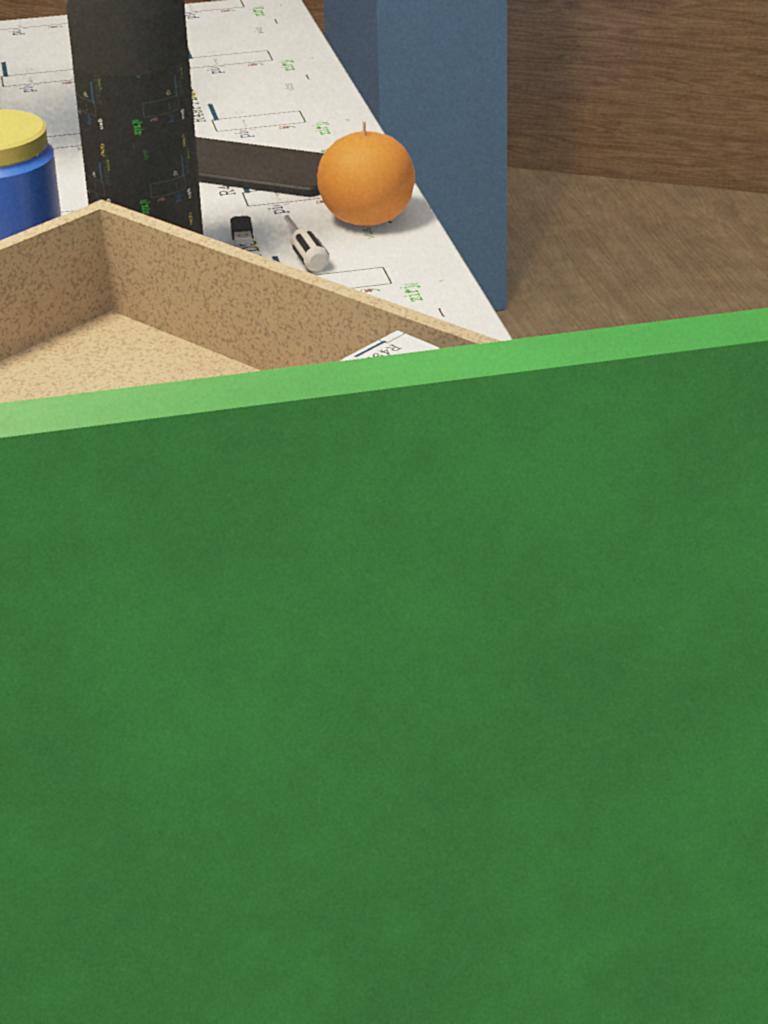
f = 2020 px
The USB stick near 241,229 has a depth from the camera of 4.7 feet.
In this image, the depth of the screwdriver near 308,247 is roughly 4.5 feet.
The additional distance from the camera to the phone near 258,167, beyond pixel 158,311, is 0.8 feet.
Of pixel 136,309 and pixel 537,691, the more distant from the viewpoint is pixel 136,309.
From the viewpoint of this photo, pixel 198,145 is 5.2 feet away.
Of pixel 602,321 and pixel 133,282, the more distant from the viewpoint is pixel 602,321.
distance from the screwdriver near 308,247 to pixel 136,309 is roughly 0.4 feet
